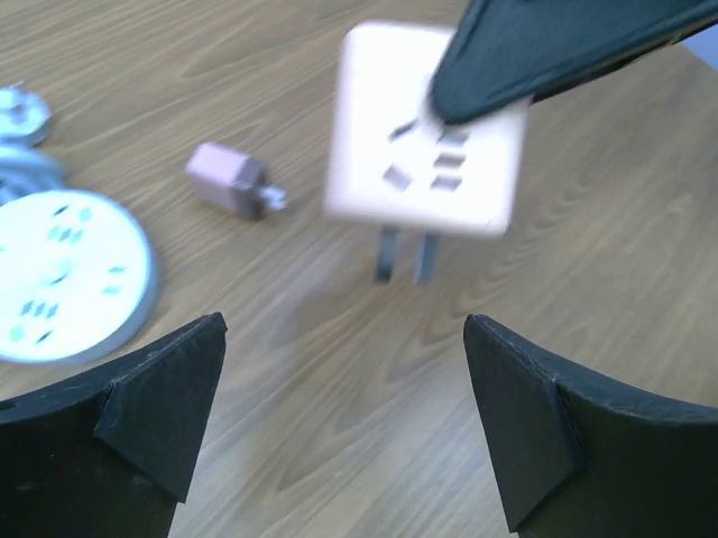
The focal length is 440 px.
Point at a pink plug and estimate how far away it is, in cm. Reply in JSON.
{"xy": [228, 176], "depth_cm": 27.3}
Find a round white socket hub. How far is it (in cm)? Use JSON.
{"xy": [79, 268], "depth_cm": 24.8}
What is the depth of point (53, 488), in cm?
6.8
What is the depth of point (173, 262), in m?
0.290
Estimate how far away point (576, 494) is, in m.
0.076
